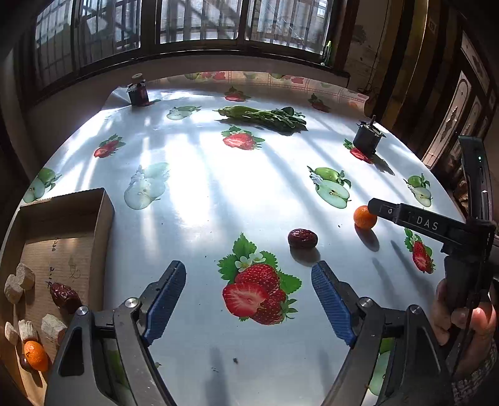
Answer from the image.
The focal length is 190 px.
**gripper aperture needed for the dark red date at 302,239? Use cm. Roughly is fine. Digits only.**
2

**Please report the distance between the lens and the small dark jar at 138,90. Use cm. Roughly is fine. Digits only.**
41

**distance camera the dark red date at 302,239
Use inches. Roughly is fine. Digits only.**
7

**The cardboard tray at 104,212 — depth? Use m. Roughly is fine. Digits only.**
0.17

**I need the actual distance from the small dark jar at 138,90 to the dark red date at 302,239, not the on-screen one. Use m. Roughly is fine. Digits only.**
0.57

